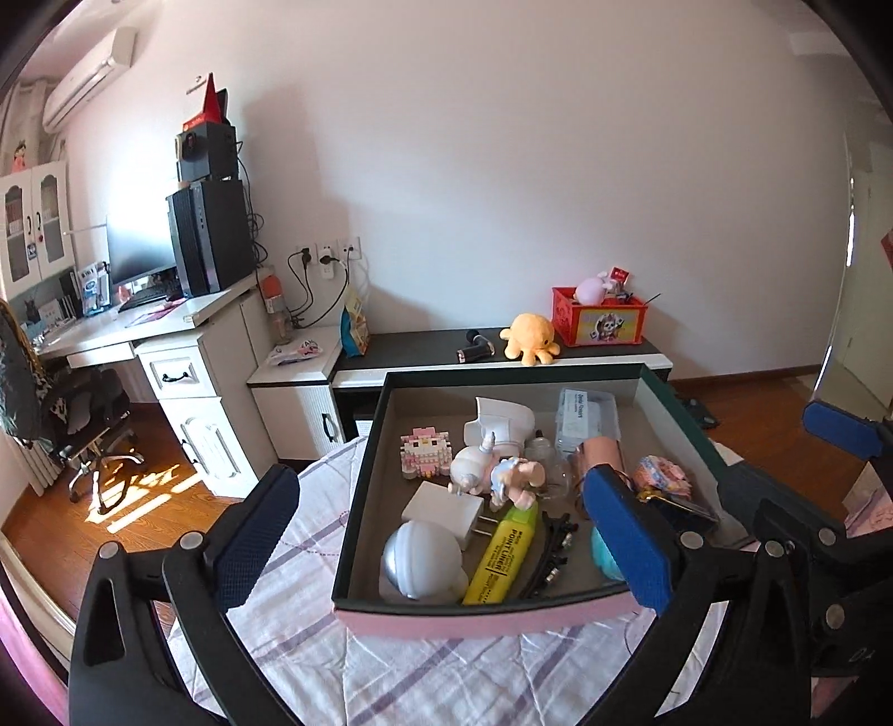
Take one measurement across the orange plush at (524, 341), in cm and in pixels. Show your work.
Actual size ≈ 16.8 cm
Edges: (506, 347), (554, 333)
Size in the image = √((554 - 506)² + (347 - 333)²) = 50 px
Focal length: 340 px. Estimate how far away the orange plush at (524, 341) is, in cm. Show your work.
Depth = focal length · actual size / size in the image = 340 · 16.8 / 50 = 114.2 cm
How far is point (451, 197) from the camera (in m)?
1.128
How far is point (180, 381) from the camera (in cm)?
82.0
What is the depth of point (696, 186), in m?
1.052
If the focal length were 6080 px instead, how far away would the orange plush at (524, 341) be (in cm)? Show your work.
Depth = focal length · actual size / size in the image = 6080 · 16.8 / 50 = 2042.9 cm
